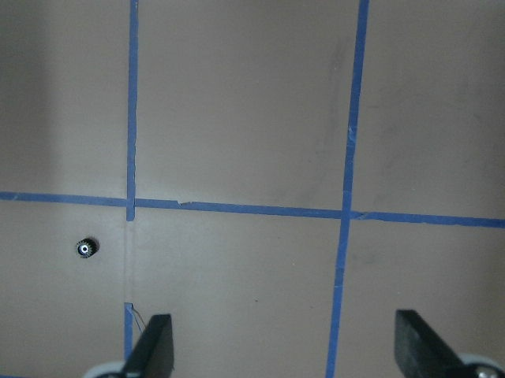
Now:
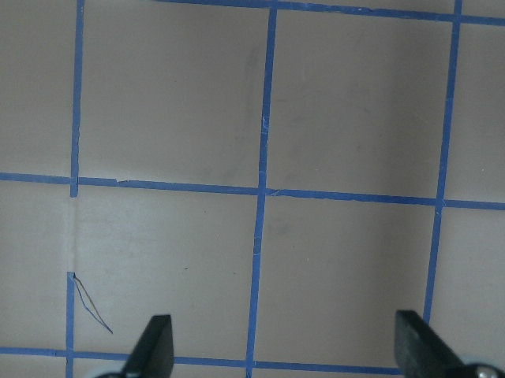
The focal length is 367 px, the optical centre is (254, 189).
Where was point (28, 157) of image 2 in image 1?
[79, 176]
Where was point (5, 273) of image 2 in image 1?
[57, 303]
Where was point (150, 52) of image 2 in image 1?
[215, 52]
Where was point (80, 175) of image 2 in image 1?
[137, 196]
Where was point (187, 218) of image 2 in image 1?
[258, 245]
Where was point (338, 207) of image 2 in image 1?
[437, 233]
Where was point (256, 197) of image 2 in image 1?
[338, 221]
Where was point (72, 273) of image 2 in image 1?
[130, 304]
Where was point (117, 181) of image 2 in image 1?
[179, 203]
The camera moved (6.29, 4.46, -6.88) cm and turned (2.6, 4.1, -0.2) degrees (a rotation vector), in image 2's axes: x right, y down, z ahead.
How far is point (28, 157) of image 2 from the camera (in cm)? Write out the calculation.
In image 1: (79, 176)
Lens distortion: small
Without the rotation = (79, 176) rotated by (-2.6, -4.1, 0.2) degrees = (46, 192)
Disparity in y = 192 - 157 = 35 px
Pixels from centre = 192 - 189 = 3 px
Depth = (focal length * move down - pixels from centre * move ahead) / disparity = (367 * 4.46 - 3 * (-6.88)) / 35 = (1636.82 - (-20.64)) / 35 = 1657.46 / 35 = 47.4 cm
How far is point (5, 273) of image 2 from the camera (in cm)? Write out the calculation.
In image 1: (57, 303)
Lens distortion: small
Without the rotation = (57, 303) rotated by (-2.6, -4.1, 0.2) degrees = (18, 326)
Disparity in y = 326 - 273 = 53 px
Pixels from centre = 326 - 189 = 137 px
Depth = (focal length * move down - pixels from centre * move ahead) / disparity = (367 * 4.46 - 137 * (-6.88)) / 53 = (1636.82 - (-942.56)) / 53 = 2579.38 / 53 = 48.7 cm
